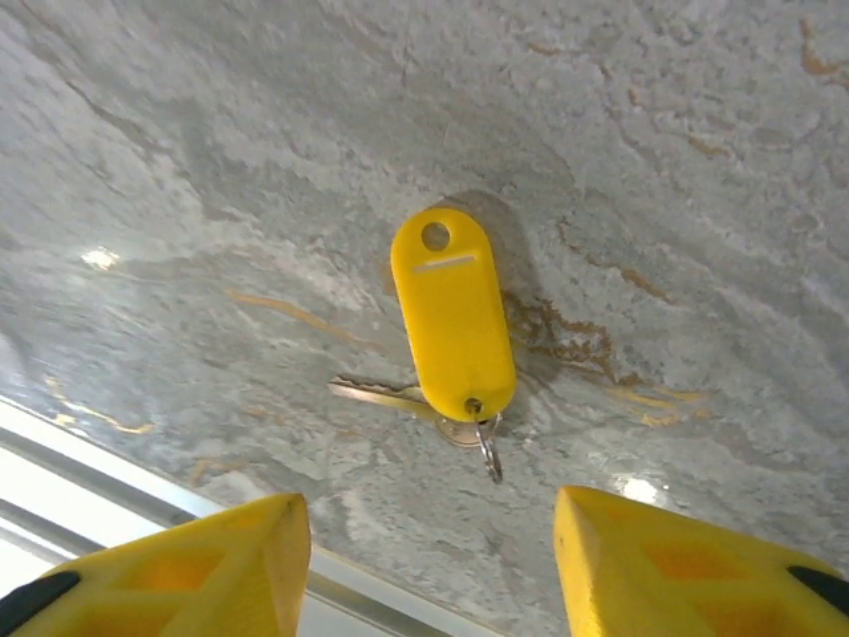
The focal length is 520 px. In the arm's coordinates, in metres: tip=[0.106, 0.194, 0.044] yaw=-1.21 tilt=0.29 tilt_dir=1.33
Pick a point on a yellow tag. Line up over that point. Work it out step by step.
Yellow tag: at (451, 312)
Spot straight below the gripper: (464, 429)
Offset right in the image ~ -0.002 m
Offset up in the image ~ 0.029 m
Image right, in the arm's axes = (cos(yaw), sin(yaw)) = (cos(-1.21), sin(-1.21)) = (0.353, -0.936)
Image up, in the arm's axes = (-sin(yaw), cos(yaw)) = (0.936, 0.353)
Move = offset right * image right + offset up * image up = -0.002 * (0.353, -0.936) + 0.029 * (0.936, 0.353) = (0.026, 0.012) m
New position = tip + move = (0.106, 0.194) + (0.026, 0.012) = (0.132, 0.206) m
Distance to move = sqrt(0.026**2 + 0.012**2) = 0.029 m
Lined up to begin with (within 0.02 m)? 0.029 >= 0.02, so no
